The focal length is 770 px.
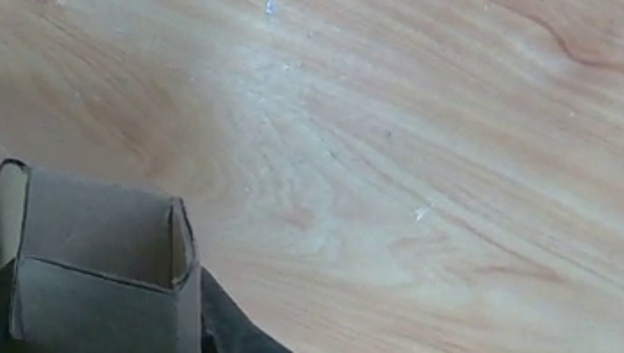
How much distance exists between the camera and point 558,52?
238 millimetres

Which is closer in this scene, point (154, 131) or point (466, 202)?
point (154, 131)

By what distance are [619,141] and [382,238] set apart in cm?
7.3

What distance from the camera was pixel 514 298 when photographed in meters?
0.259

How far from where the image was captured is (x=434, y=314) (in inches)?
10.10

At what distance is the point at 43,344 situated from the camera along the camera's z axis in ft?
0.313

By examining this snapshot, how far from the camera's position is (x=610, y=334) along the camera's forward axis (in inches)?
10.54

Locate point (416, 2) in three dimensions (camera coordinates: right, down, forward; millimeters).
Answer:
(28, -49, 227)

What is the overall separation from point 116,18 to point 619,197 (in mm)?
159

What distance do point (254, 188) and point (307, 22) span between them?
0.051 meters

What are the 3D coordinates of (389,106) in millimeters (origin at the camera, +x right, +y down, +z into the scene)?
(21, -21, 235)

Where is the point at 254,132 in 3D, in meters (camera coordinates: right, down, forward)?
(-0.018, -0.013, 0.230)

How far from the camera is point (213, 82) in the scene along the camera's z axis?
224 mm

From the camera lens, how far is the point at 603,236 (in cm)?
25.7

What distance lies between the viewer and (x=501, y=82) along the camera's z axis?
0.238m

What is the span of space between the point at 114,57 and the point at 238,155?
47 mm

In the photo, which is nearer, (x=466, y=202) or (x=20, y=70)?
(x=20, y=70)

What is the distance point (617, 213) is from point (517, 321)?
44 mm

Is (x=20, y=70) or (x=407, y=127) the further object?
(x=407, y=127)

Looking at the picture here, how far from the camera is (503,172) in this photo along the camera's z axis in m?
0.246

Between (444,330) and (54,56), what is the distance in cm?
15.0
